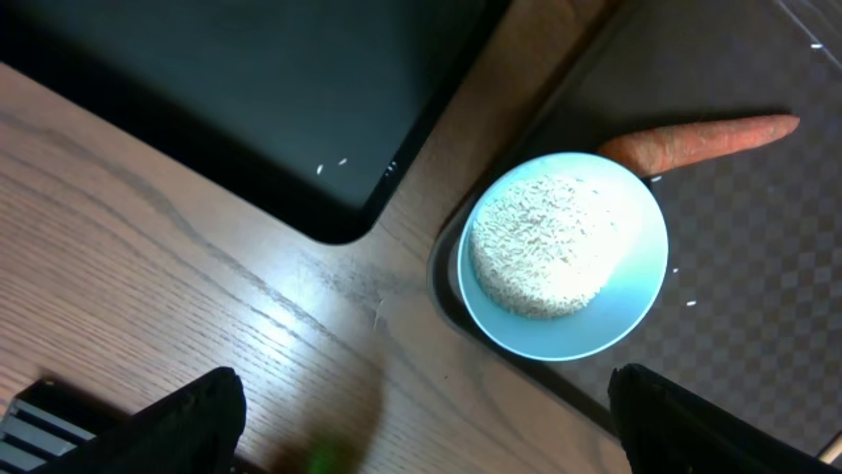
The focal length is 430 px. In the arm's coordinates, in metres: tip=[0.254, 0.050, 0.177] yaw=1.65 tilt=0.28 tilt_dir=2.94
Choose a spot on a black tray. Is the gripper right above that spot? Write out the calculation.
Black tray: at (688, 59)
Going straight down, the gripper lands at: (399, 236)
Gap right in the picture: about 0.180 m
Gap up in the picture: about 0.113 m
Picture right, in the arm's axes = (cos(yaw), sin(yaw)) = (cos(1.65), sin(1.65)) = (-0.079, 0.997)
Picture up, in the arm's axes = (-sin(yaw), cos(yaw)) = (-0.997, -0.079)
Move = gap right * picture right + gap up * picture up = 0.180 * (-0.079, 0.997) + 0.113 * (-0.997, -0.079) = (-0.127, 0.171) m
Target = tip + move = (0.254, 0.050) + (-0.127, 0.171) = (0.127, 0.221) m
Length of the move = sqrt((-0.127)^2 + 0.171^2) = 0.213 m
Lined up (within 0.02 m)? 0.213 >= 0.02, so no
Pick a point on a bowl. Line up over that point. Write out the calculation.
Bowl: at (566, 337)
Going straight down, the gripper lands at: (399, 236)
Gap right in the picture: about 0.102 m
Gap up in the picture: about -0.057 m
Picture right, in the arm's axes = (cos(yaw), sin(yaw)) = (cos(1.65), sin(1.65)) = (-0.079, 0.997)
Picture up, in the arm's axes = (-sin(yaw), cos(yaw)) = (-0.997, -0.079)
Move = gap right * picture right + gap up * picture up = 0.102 * (-0.079, 0.997) + (-0.057) * (-0.997, -0.079) = (0.049, 0.106) m
Target = tip + move = (0.254, 0.050) + (0.049, 0.106) = (0.303, 0.156) m
Length of the move = sqrt(0.049^2 + 0.106^2) = 0.117 m
Lined up already (within 0.02 m)? 0.117 >= 0.02, so no
